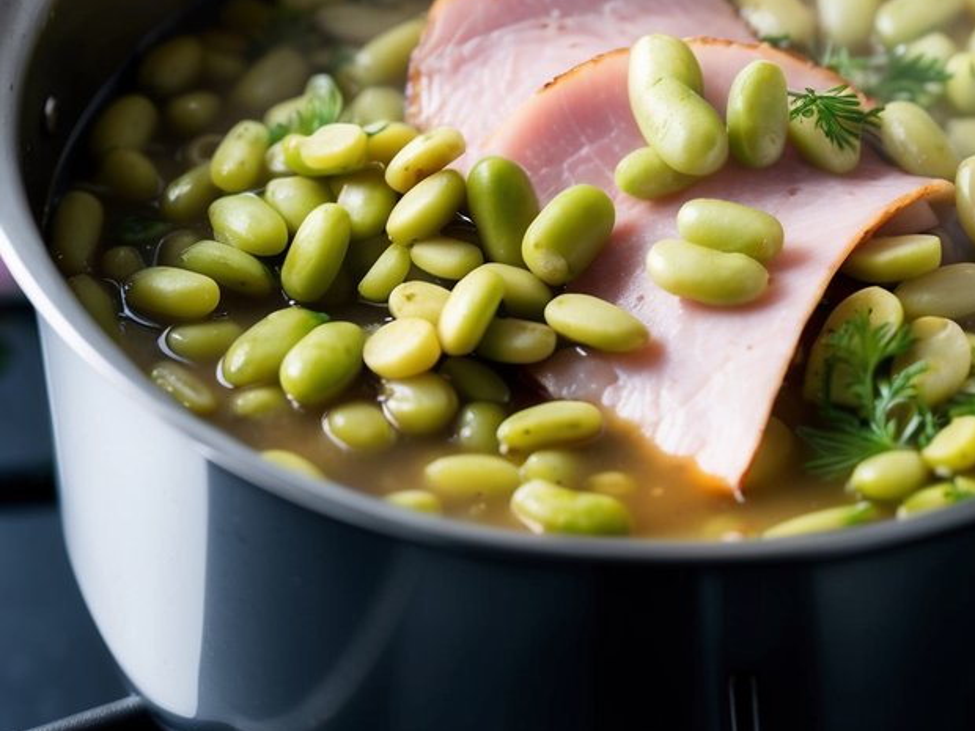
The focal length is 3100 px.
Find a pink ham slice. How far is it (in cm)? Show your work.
Location: (694, 340)
Edges: (626, 49), (741, 481)
Apparent span = √((741 − 626)² + (481 − 49)²) = 447 px
Actual span ≈ 7.6 cm
Depth = focal length × actual span / apparent span = 3100 × 7.6 / 447 = 52.7 cm
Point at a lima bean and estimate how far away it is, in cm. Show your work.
Location: (568, 510)
Edges: (513, 499), (631, 524)
Apparent span = √((631 − 513)² + (524 − 499)²) = 121 px
Actual span ≈ 1.9 cm
Depth = focal length × actual span / apparent span = 3100 × 1.9 / 121 = 48.7 cm
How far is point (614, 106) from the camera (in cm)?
56.4
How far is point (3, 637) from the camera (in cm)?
58.3
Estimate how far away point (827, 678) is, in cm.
44.9
